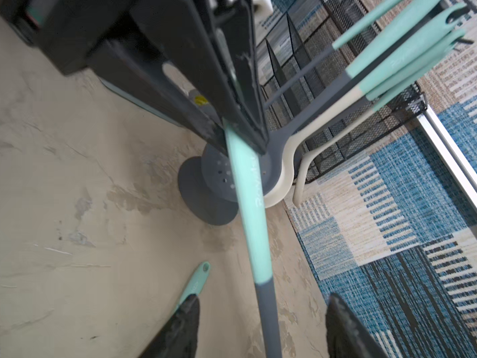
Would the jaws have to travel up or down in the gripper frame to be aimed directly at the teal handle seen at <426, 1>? up
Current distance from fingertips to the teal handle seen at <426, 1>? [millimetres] 297
